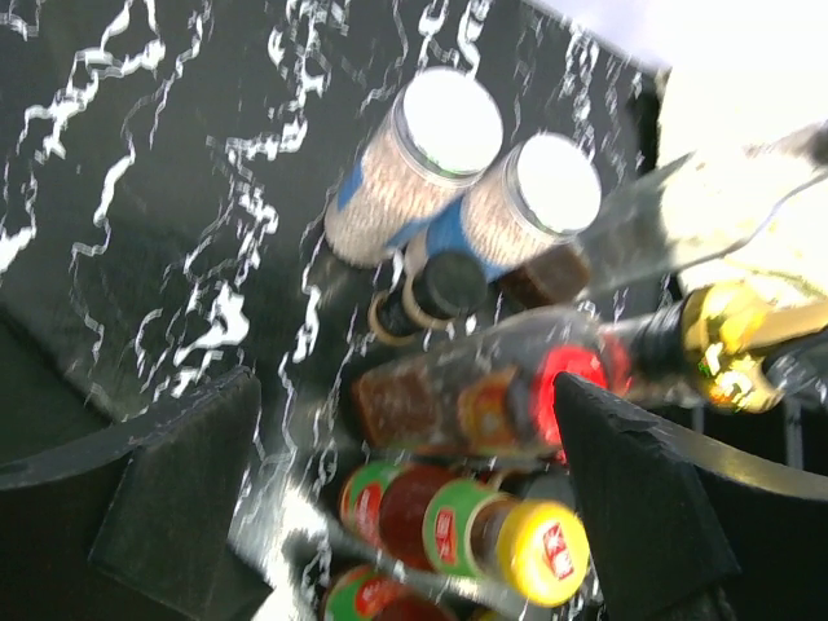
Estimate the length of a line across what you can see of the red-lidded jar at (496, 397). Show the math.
Actual size: about 5.0 cm
Endpoints: (473, 335), (517, 453)
Size in pixels = sqrt((517 - 473)^2 + (453 - 335)^2) = 126 px
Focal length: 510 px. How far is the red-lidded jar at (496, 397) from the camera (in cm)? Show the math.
Depth = focal length * actual size / size in pixels = 510 * 5.0 / 126 = 20.2 cm
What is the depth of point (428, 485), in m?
0.239
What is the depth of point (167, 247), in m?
0.322
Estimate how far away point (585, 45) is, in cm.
54.5
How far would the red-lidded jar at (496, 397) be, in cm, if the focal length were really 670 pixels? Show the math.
Depth = focal length * actual size / size in pixels = 670 * 5.0 / 126 = 26.6 cm
